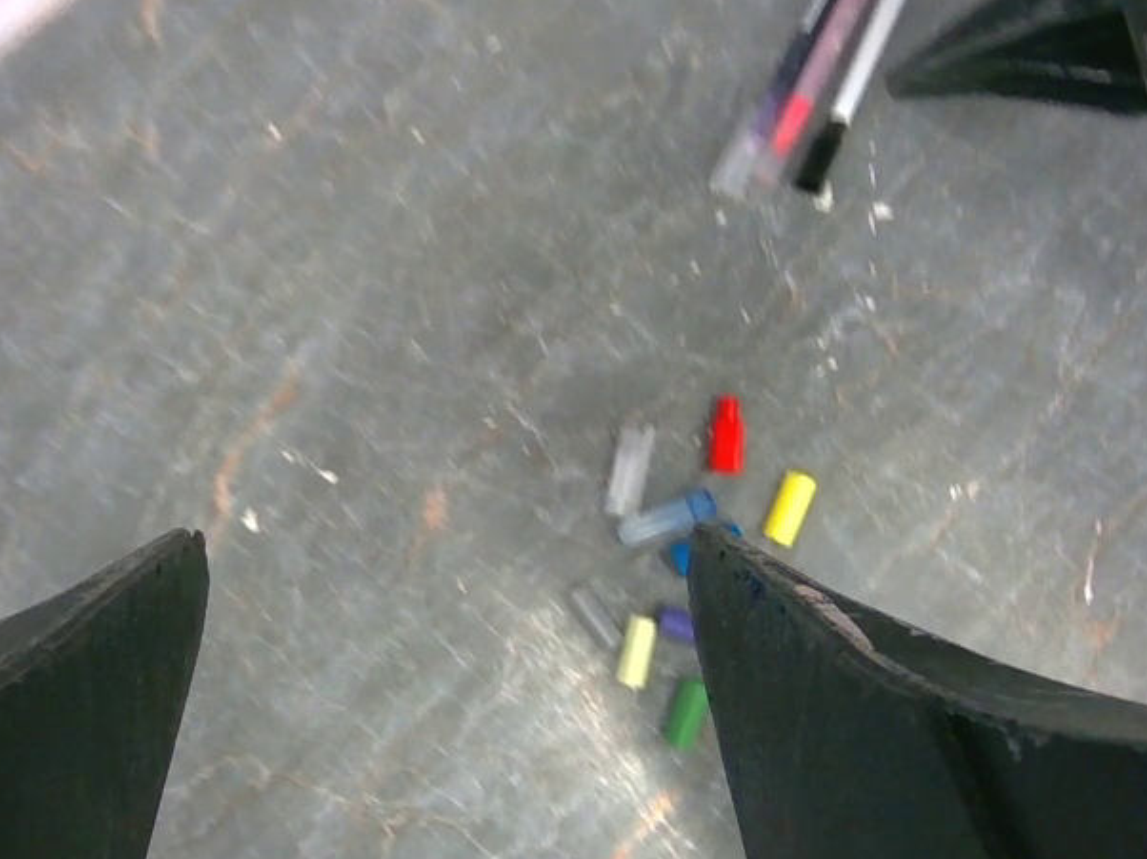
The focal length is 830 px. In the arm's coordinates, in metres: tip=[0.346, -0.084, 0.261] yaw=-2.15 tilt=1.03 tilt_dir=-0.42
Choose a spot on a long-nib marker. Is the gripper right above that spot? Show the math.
Long-nib marker: pixel (820, 157)
Spot straight below the gripper: (579, 546)
Offset right in the image ≈ 0.112 m
Offset up in the image ≈ 0.172 m
Image right, in the arm's axes = (cos(yaw), sin(yaw)) = (cos(-2.15), sin(-2.15)) = (-0.547, -0.837)
Image up, in the arm's axes = (-sin(yaw), cos(yaw)) = (0.837, -0.547)
Move = offset right × image right + offset up × image up = 0.112 × (-0.547, -0.837) + 0.172 × (0.837, -0.547) = (0.083, -0.188) m
New position = tip + move = (0.346, -0.084) + (0.083, -0.188) = (0.429, -0.272) m
Distance to move = √(0.083² + (-0.188)²) = 0.206 m
Lined up (within 0.02 m)? 0.206 ≥ 0.02, so no
